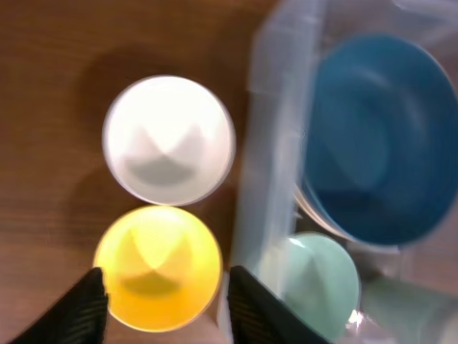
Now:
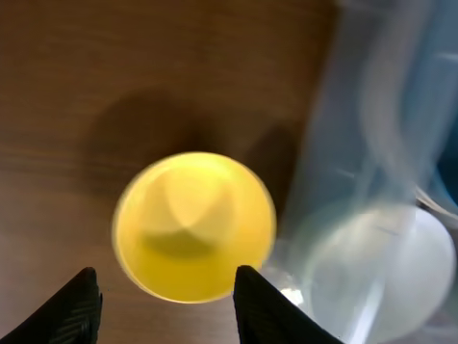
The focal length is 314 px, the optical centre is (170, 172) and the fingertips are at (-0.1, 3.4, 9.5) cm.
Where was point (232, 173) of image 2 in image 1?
[185, 222]
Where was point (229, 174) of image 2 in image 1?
[184, 223]
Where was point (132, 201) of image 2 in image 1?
[107, 250]
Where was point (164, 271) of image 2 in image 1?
[138, 307]
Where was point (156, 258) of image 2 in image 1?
[131, 297]
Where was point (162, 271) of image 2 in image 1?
[136, 307]
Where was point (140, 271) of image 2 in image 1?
[118, 307]
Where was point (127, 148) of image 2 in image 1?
[102, 207]
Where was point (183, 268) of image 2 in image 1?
[154, 304]
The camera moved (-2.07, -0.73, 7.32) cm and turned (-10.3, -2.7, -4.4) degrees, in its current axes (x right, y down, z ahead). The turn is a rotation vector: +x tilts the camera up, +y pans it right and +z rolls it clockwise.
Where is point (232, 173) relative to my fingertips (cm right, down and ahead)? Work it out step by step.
In image 1: (185, 222)
Lens distortion: small
Without the rotation = (185, 222) rotated by (10.3, 2.7, 4.4) degrees = (198, 167)
Parallax in x = 198 - 232 = -34 px
Pixels from centre = 198 - 170 = 28 px
Depth = (focal length × move right - pixels from centre × move ahead) / parallax = (314 × (-2.07) - 28 × 7.32) / (-34) = (-649.98 - 204.96) / (-34) = -854.94 / (-34) = 25.1 cm
Right of the camera = (x - centre x) × depth / focal length = (232 - 170) × 25.1 / 314 = 5.0 cm
Down from the camera = (y - centre y) × depth / focal length = (173 - 172) × 25.1 / 314 = 0.1 cm
Offset = (right, down, depth) - fingertips = (5.0, 0.1, 25.1) - (-0.1, 3.4, 9.5) = (5.1, -3.3, 15.6) cm
If I closed now, would that point be between the fingertips? no
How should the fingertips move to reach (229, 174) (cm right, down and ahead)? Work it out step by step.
In image 1: (184, 223)
Lens distortion: small
Without the rotation = (184, 223) rotated by (10.3, 2.7, 4.4) degrees = (197, 168)
Parallax in x = 197 - 229 = -32 px
Pixels from centre = 197 - 170 = 27 px
Depth = (focal length × move right - pixels from centre × move ahead) / parallax = (314 × (-2.07) - 27 × 7.32) / (-32) = (-649.98 - 197.64) / (-32) = -847.62 / (-32) = 26.5 cm
Right of the camera = (x - centre x) × depth / focal length = (229 - 170) × 26.5 / 314 = 5.0 cm
Down from the camera = (y - centre y) × depth / focal length = (174 - 172) × 26.5 / 314 = 0.2 cm
Offset = (right, down, depth) - fingertips = (5.0, 0.2, 26.5) - (-0.1, 3.4, 9.5) = (5.1, -3.2, 17.0) cm
If I closed now, would that point be between the fingertips? no
